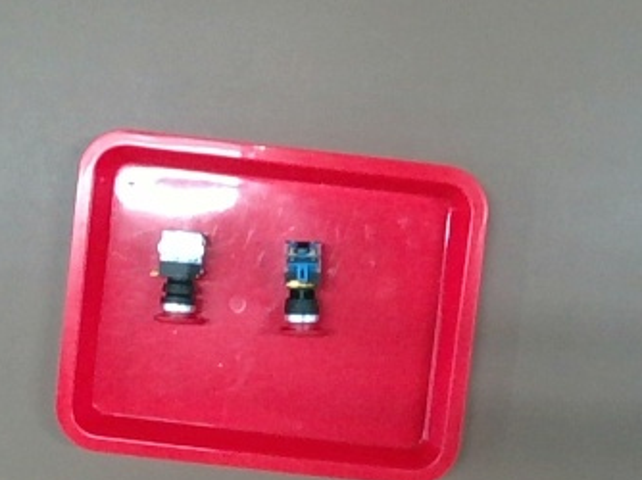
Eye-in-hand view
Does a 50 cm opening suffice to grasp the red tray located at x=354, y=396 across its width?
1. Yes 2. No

1

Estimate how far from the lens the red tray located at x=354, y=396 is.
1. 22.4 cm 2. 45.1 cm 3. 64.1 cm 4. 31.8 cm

3

